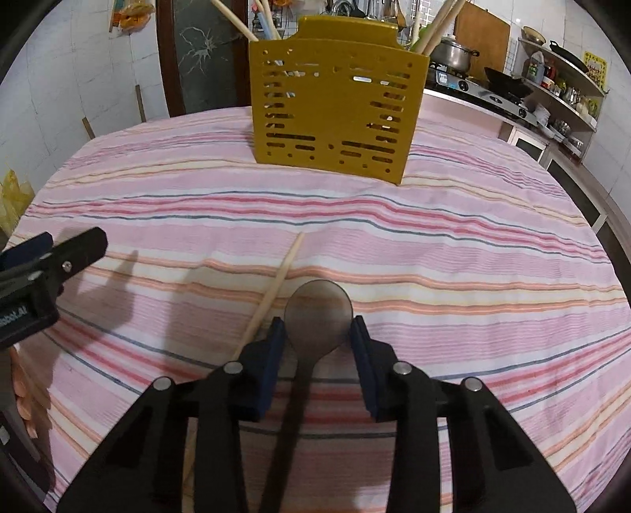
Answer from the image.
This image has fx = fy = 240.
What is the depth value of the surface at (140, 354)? 11 centimeters
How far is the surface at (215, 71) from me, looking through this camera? 110 centimeters
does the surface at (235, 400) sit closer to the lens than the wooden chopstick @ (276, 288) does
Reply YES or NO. YES
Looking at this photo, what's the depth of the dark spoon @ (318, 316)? 12 centimeters
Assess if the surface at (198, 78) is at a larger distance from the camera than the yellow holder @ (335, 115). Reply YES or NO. YES
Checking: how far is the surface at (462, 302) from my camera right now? 14 centimeters
